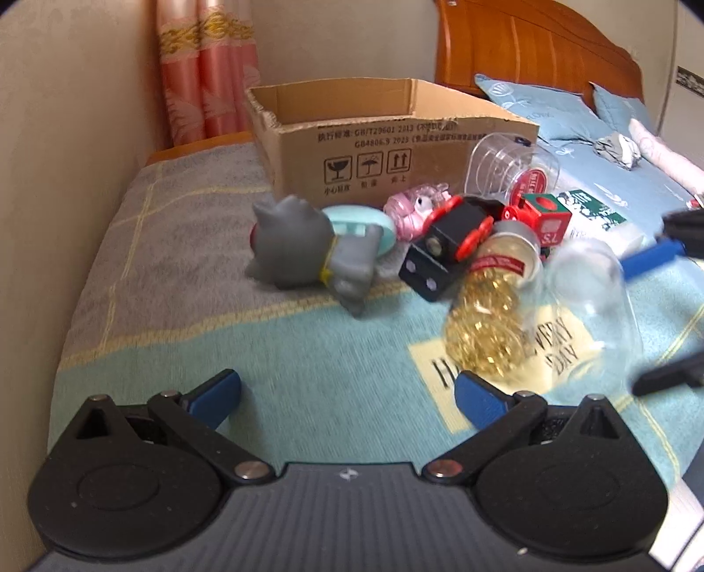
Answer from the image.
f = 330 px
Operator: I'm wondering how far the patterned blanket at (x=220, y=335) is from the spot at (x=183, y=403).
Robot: They're about 7.5 centimeters apart.
